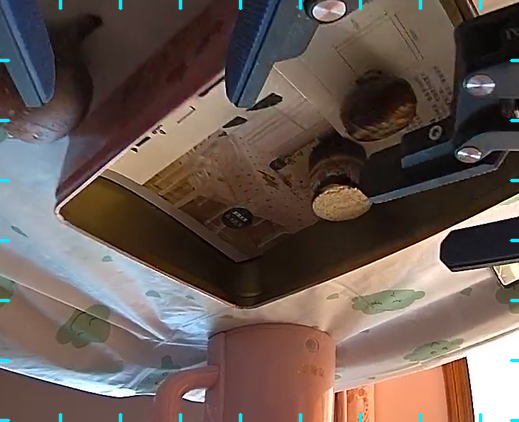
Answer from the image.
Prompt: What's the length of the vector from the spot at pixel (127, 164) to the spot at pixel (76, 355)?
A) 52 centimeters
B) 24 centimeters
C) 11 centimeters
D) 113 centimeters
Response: B

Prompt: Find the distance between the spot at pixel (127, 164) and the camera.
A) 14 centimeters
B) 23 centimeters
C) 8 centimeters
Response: B

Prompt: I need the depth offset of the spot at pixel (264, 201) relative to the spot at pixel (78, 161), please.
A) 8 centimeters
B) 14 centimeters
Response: A

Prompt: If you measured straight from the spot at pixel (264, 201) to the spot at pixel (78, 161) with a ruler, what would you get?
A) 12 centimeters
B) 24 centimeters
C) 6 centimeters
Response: A

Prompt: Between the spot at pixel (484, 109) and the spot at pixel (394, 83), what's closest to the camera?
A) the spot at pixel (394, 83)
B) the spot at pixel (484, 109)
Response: B

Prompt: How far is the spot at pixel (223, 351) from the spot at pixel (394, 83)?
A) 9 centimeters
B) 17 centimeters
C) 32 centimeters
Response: C

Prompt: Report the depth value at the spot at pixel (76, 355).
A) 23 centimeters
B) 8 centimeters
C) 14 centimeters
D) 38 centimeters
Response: D

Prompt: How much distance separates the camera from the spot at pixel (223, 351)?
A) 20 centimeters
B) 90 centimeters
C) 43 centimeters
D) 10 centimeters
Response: C

